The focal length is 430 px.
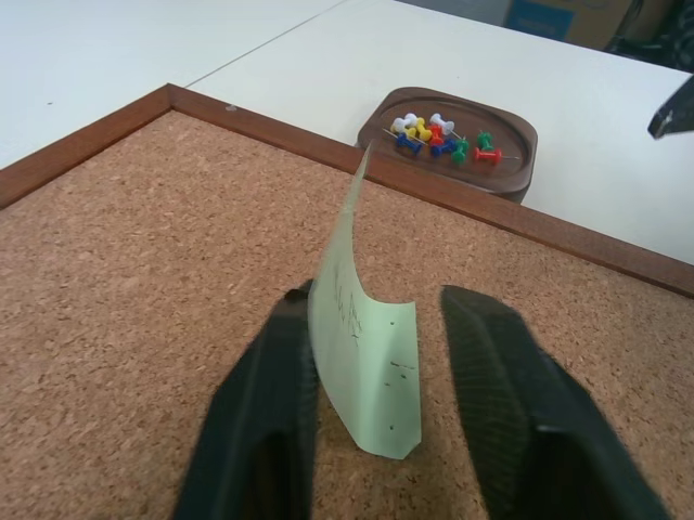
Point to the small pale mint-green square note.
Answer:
(363, 359)

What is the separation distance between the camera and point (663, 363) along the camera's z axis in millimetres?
138

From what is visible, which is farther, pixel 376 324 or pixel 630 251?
pixel 630 251

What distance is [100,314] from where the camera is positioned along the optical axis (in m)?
0.128

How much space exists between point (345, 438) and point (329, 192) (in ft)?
0.335

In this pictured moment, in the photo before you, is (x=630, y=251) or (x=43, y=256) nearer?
(x=43, y=256)

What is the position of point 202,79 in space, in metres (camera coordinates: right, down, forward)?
(-0.098, -0.124, 0.289)

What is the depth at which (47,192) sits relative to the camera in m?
0.162

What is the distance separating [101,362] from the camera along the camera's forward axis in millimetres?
117

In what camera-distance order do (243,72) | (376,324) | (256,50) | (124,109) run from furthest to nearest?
(256,50) → (243,72) → (124,109) → (376,324)

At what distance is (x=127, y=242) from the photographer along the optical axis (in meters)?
0.149

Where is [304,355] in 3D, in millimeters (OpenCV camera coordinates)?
(-8, 18, 84)

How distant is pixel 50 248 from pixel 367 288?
0.108 meters

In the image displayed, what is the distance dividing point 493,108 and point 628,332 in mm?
153

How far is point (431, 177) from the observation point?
19.1cm

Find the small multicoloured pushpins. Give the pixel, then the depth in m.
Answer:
(437, 135), 0.220 m

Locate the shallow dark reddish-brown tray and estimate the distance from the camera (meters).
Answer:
[510, 163], 0.215 meters

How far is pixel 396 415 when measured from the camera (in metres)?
0.115

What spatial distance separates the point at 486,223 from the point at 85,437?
0.154 meters

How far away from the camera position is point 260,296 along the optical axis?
0.456 feet
